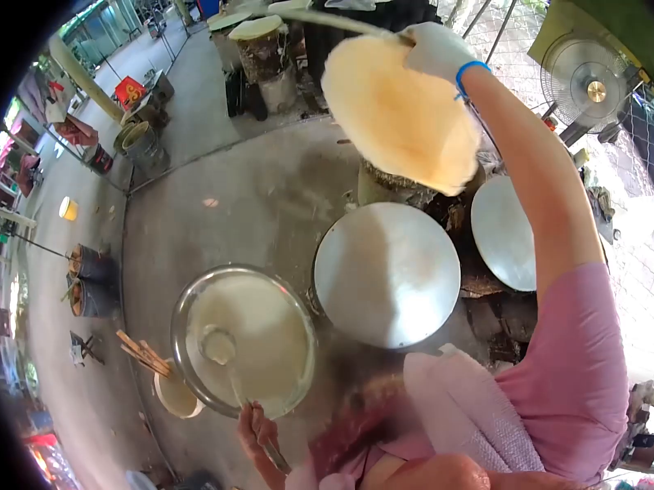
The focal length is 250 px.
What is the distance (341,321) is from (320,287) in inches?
4.00

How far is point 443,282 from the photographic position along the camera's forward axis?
616 millimetres

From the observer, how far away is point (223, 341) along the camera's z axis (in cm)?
47.2

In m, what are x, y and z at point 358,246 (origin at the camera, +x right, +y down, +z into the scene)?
(0.083, 0.004, 0.653)

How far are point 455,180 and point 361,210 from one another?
11.70 inches

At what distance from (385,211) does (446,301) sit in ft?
0.97

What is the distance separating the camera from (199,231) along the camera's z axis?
163.1 cm

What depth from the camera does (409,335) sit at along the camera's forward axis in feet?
1.93

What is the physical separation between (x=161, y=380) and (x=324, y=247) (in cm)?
96.3

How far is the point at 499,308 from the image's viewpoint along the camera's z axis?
3.283 ft

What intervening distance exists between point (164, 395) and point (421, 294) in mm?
1186

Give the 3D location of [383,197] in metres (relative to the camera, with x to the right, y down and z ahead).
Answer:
(0.213, -0.185, 0.940)

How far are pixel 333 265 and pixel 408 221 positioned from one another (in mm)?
239

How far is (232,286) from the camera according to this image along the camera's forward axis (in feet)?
2.53

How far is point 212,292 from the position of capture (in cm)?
79.1

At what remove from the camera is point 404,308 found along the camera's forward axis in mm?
606

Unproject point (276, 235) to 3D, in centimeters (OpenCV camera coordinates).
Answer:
(-31.0, -5.8, 151.1)

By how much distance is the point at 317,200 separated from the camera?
1.55 meters
